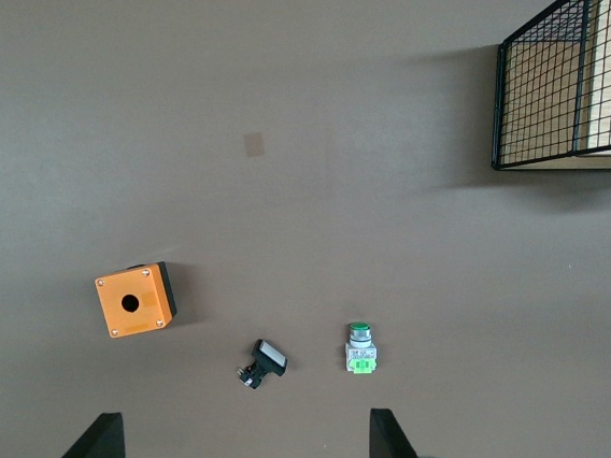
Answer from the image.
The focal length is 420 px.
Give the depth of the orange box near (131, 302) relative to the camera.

20.3 inches

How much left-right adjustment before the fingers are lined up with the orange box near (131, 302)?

left by 6.6 inches

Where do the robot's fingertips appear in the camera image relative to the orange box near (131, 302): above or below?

below

